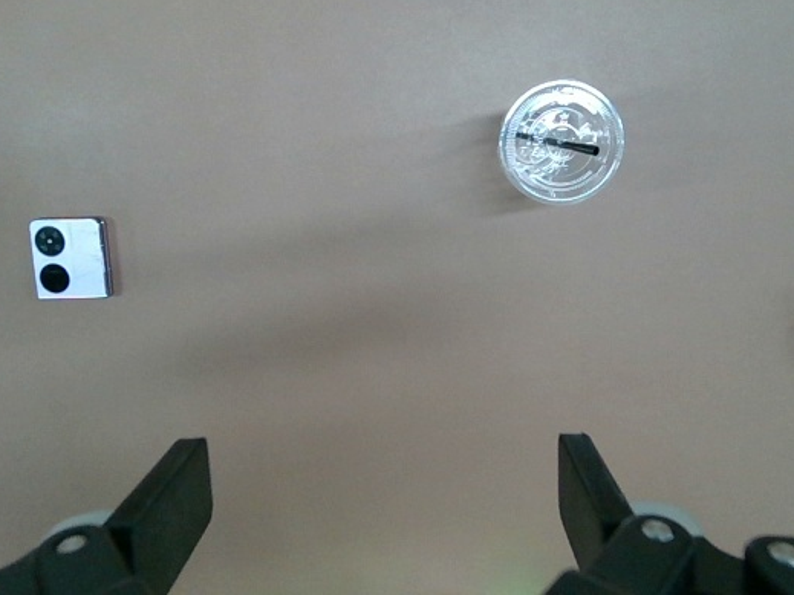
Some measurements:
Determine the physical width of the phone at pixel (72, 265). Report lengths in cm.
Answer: Something like 8.1 cm.
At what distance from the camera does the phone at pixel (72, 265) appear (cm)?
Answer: The depth is 61.8 cm.
